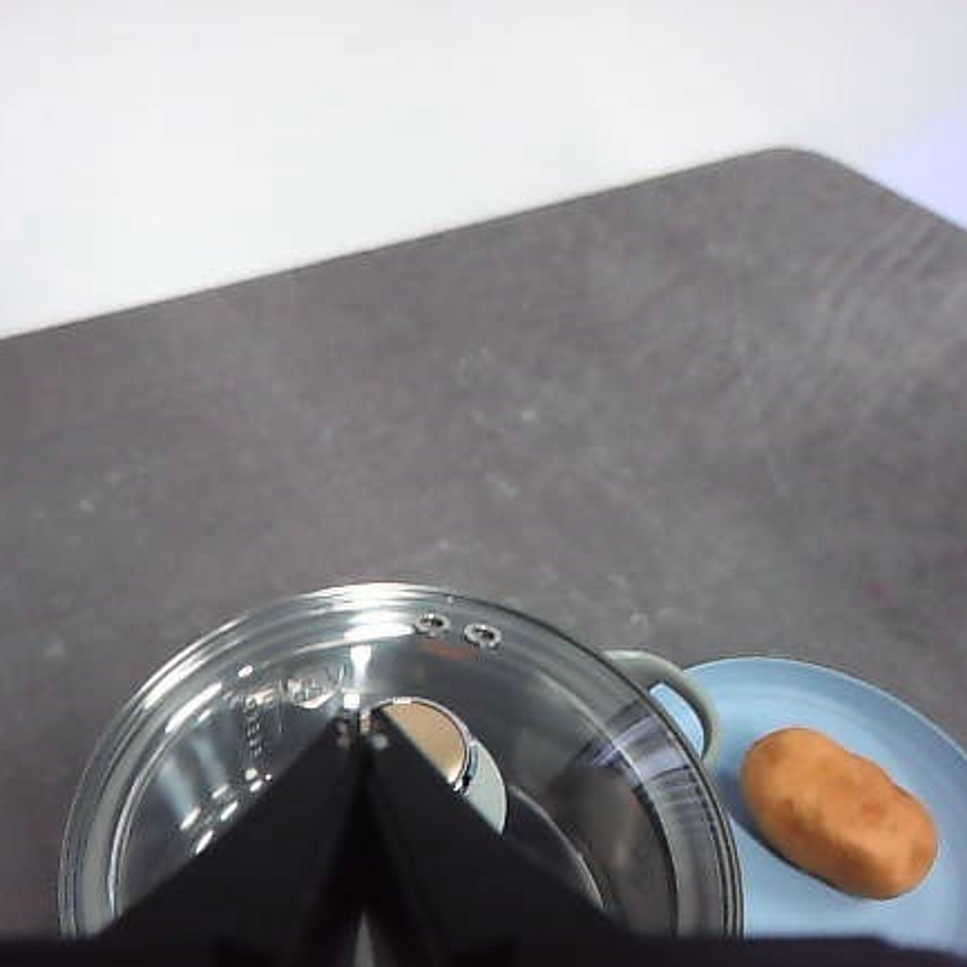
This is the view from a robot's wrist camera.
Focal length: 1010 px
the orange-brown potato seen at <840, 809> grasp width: 2.4 inches
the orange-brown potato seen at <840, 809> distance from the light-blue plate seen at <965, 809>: 4.0 inches
